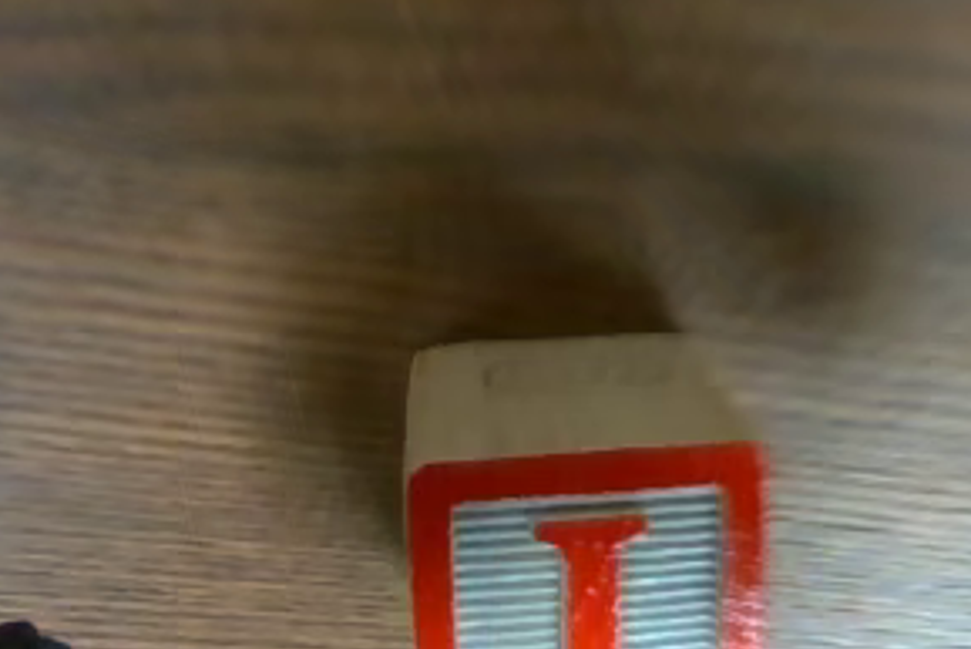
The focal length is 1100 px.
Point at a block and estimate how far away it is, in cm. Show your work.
Pixel: (582, 442)
Edges: (411, 560), (763, 543)
Size in the image = sqrt((763 - 411)**2 + (560 - 543)**2) = 352 px
Real size ~ 2.9 cm
Depth = focal length * real size / size in the image = 1100 * 2.9 / 352 = 9.1 cm
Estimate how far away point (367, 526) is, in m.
0.12
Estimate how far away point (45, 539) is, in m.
0.12
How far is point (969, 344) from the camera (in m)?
0.12
